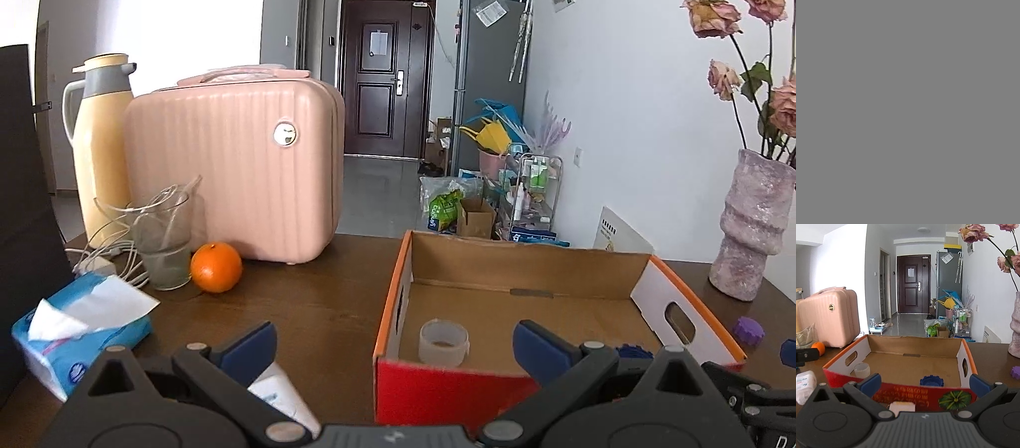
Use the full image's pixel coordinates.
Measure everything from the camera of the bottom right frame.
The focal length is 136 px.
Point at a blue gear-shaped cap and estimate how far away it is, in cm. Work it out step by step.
Location: (931, 380)
Opposite edges: (920, 379), (943, 381)
Span in the image = √((943 - 920)² + (381 - 379)²) = 23 px
Real span ≈ 5.5 cm
Distance = focal length · real span / span in the image = 136 · 5.5 / 23 = 32.5 cm
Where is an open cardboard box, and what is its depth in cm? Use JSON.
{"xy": [914, 340], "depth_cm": 43.4}
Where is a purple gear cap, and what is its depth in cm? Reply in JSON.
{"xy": [1018, 372], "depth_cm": 32.2}
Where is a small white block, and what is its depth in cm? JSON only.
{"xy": [902, 407], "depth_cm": 20.7}
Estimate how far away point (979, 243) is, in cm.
132.6
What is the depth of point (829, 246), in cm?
196.9
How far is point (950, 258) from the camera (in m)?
2.49
